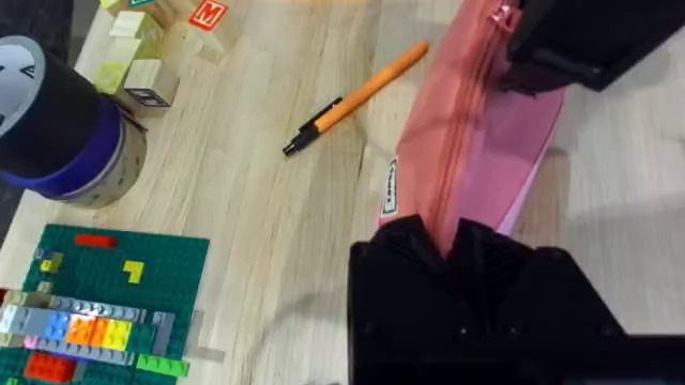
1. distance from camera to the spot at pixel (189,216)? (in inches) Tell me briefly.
The range from the camera to the spot at pixel (189,216) is 12.4 inches.
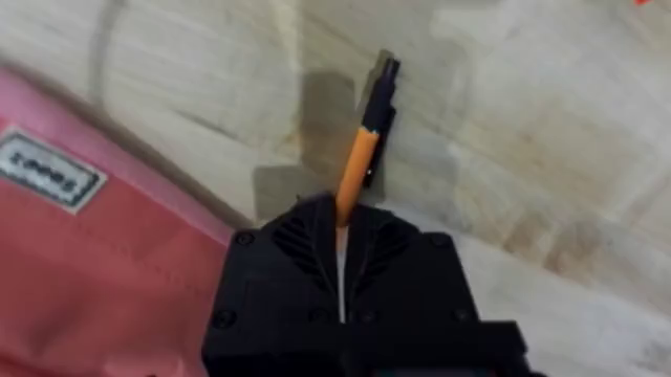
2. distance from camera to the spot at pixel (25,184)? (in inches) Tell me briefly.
The range from the camera to the spot at pixel (25,184) is 5.8 inches.
